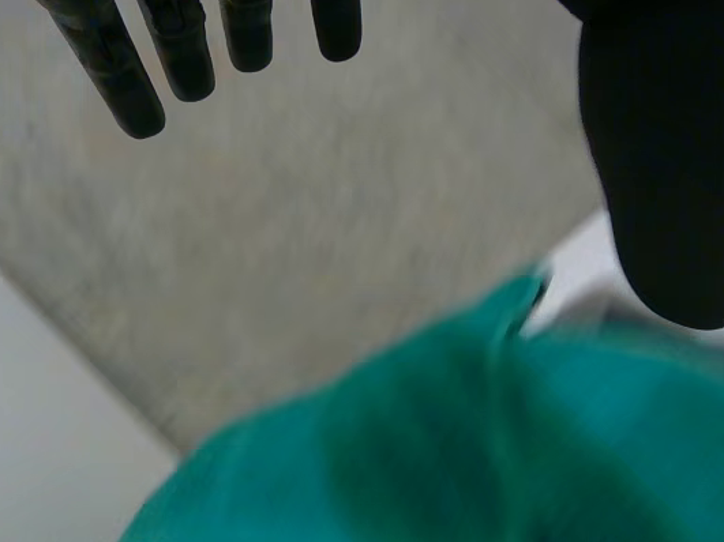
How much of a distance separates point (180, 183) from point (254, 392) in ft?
0.84

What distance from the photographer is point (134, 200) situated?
1.897ft

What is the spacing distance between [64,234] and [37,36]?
0.685 ft

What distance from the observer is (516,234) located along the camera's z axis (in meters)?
0.64

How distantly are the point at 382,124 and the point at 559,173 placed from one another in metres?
0.22

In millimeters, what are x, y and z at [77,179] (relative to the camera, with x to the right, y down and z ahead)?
(-308, -100, 568)

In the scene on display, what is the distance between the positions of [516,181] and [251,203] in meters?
0.31

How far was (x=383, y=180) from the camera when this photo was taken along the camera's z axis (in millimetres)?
607

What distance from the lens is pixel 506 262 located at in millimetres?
641

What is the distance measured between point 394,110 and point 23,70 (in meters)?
0.40

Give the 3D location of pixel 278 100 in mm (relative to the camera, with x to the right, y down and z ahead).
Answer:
(-91, -187, 579)

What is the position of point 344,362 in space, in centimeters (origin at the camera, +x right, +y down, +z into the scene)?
(-2.1, 10.9, 63.7)

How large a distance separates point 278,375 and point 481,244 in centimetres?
28.4

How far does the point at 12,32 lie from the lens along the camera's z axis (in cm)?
53.7

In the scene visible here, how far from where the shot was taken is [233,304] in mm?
610

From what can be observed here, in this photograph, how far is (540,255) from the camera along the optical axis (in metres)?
0.65

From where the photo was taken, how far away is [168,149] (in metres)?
0.57

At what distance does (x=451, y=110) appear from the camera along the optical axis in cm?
60.4
